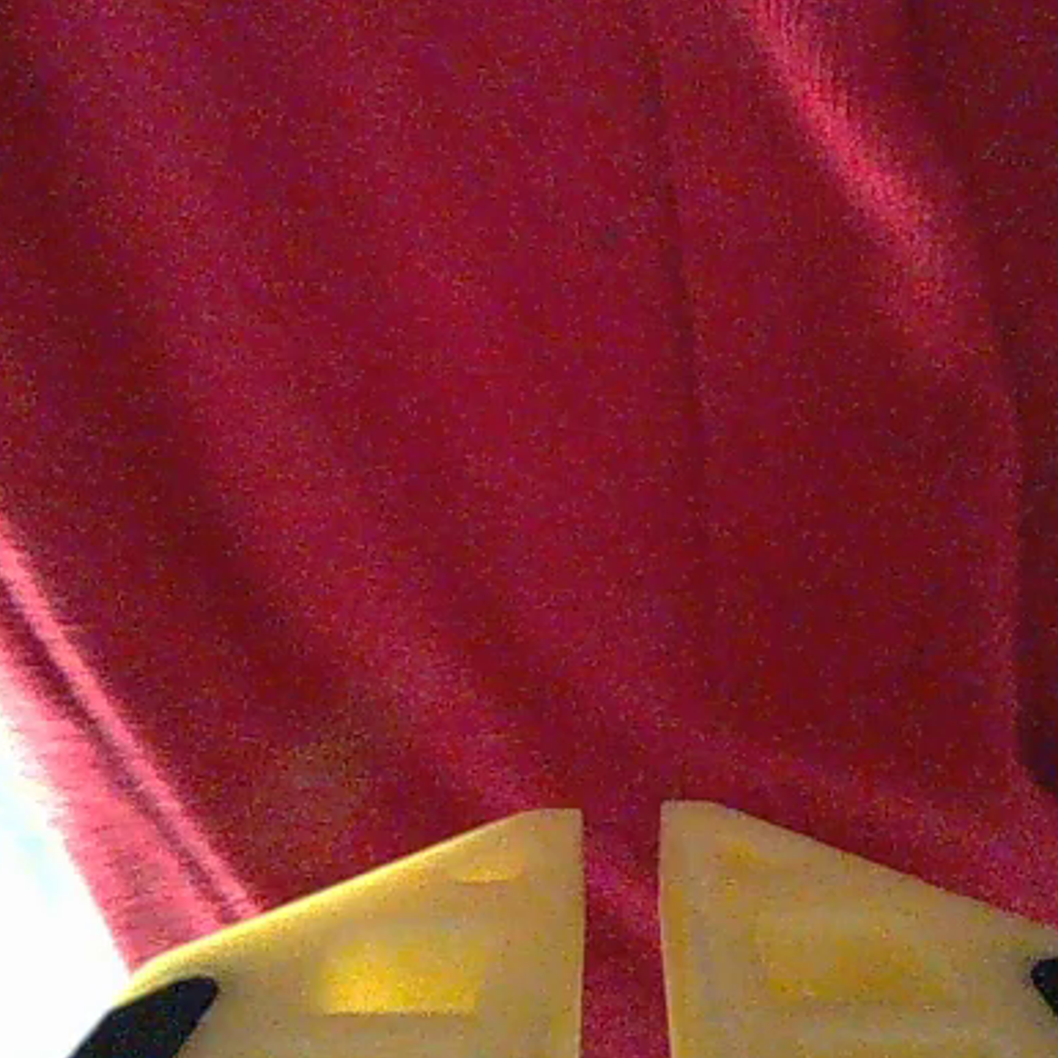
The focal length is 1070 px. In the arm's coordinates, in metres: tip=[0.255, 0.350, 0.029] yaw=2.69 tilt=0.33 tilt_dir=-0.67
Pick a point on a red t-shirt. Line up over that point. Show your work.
Red t-shirt: at (768, 297)
Spot straight below the gripper: (668, 753)
Gap right in the picture ≈ 0.009 m
Gap up in the picture ≈ 0.046 m
Picture right, in the arm's axes = (cos(yaw), sin(yaw)) = (cos(2.69), sin(2.69)) = (-0.900, 0.436)
Picture up, in the arm's axes = (-sin(yaw), cos(yaw)) = (-0.436, -0.900)
Move = gap right × picture right + gap up × picture up = 0.009 × (-0.900, 0.436) + 0.046 × (-0.436, -0.900) = (-0.028, -0.037) m
Target = tip + move = (0.255, 0.350) + (-0.028, -0.037) = (0.227, 0.313) m
Length of the move = √((-0.028)² + (-0.037)²) = 0.046 m
Lined up before the move (within 0.02 m)? 0.046 ≥ 0.02, so no
